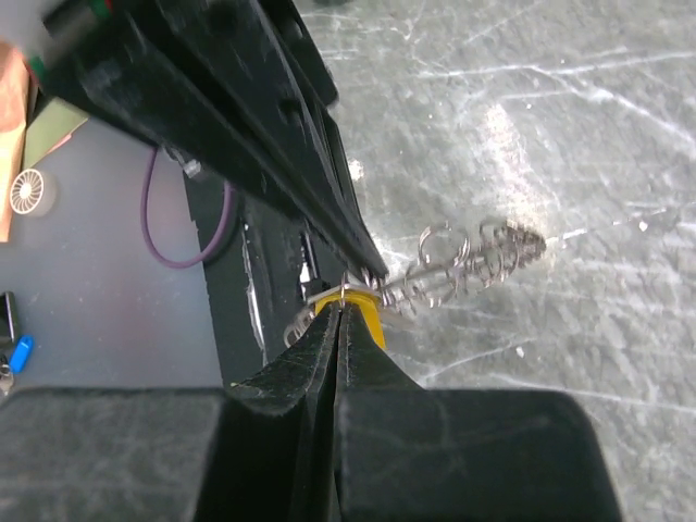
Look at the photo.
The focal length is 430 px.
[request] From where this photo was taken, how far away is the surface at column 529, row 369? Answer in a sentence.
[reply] I'd estimate 35.5 cm.
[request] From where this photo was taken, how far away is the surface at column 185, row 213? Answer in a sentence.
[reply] I'd estimate 48.5 cm.
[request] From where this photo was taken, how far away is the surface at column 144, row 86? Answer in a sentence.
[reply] I'd estimate 11.3 cm.
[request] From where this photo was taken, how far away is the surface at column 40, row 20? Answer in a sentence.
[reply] I'd estimate 11.0 cm.
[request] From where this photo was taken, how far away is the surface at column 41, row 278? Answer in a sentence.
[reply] I'd estimate 54.2 cm.
